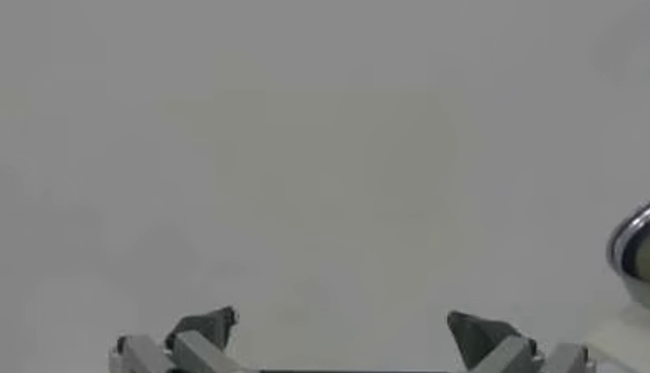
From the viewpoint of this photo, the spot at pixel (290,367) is 683 mm away.
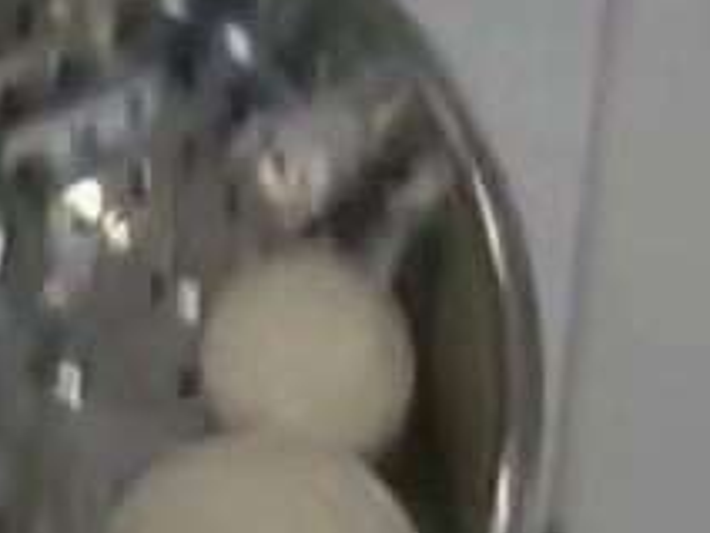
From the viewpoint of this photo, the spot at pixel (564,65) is 679 mm away.
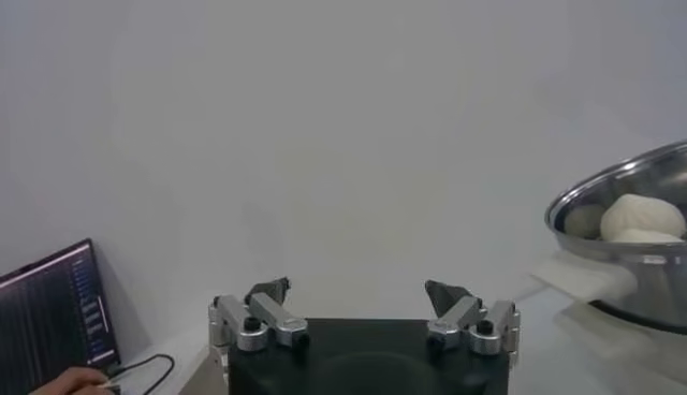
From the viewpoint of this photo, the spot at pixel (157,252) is 715 mm away.
